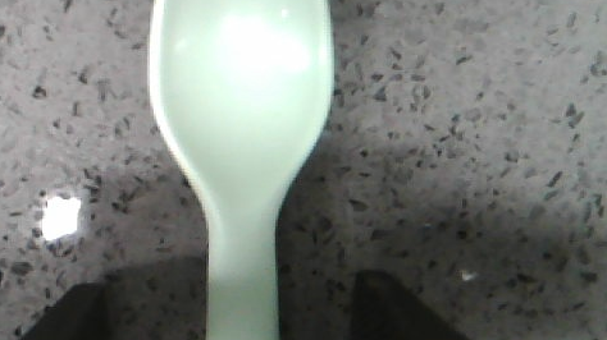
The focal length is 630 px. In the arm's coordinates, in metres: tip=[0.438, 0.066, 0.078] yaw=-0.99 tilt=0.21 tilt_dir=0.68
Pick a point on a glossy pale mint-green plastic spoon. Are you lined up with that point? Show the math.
Glossy pale mint-green plastic spoon: at (242, 27)
Where the gripper would land: (226, 307)
Gap right in the picture ~ 0.002 m
Gap up in the picture ~ 0.054 m
Picture right, in the arm's axes = (cos(yaw), sin(yaw)) = (cos(-0.99), sin(-0.99)) = (0.549, -0.836)
Picture up, in the arm's axes = (-sin(yaw), cos(yaw)) = (0.836, 0.549)
Move = gap right * picture right + gap up * picture up = 0.002 * (0.549, -0.836) + 0.054 * (0.836, 0.549) = (0.046, 0.028) m
New position = tip + move = (0.438, 0.066) + (0.046, 0.028) = (0.484, 0.094) m
Distance to move = sqrt(0.046**2 + 0.028**2) = 0.054 m
Lined up (within 0.02 m)? 0.054 >= 0.02, so no
